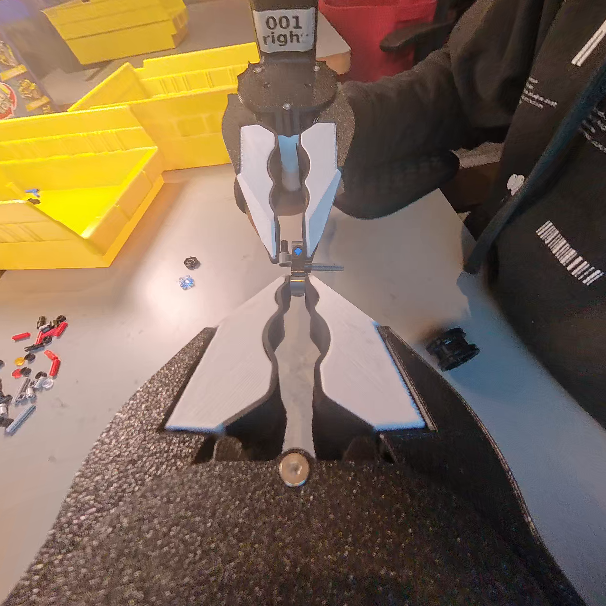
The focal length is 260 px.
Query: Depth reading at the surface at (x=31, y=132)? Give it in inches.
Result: I'd say 15.0 inches.
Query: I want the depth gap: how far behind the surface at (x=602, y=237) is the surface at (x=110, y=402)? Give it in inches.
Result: Around 2.8 inches, I think.
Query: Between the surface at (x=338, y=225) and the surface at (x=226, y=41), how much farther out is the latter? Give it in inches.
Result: Depth difference is 13.8 inches.
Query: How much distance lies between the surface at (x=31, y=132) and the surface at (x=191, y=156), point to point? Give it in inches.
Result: Estimated: 8.7 inches.
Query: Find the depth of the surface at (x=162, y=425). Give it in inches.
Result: Looks like 2.5 inches.
